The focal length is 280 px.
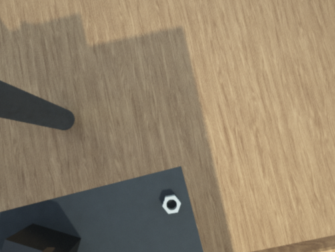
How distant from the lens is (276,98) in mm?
1206

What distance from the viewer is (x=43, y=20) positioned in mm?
1210

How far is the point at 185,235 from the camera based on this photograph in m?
0.29

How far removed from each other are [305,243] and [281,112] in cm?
96.6

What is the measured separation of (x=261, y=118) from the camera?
119.7 cm

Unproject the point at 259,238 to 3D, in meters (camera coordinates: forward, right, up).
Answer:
(1.155, 0.367, -0.450)

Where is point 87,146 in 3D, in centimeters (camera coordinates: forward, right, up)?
(116.9, -33.6, -8.7)

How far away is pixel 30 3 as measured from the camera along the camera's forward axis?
1.22m

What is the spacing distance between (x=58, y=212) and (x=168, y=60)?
100.1cm

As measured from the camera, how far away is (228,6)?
123.5 cm

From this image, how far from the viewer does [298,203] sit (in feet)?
3.84

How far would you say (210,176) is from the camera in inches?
46.11

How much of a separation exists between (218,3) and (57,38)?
0.72m

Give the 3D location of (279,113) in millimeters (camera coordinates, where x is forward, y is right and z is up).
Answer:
(1200, 464, 50)

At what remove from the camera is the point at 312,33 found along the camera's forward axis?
1.23 metres
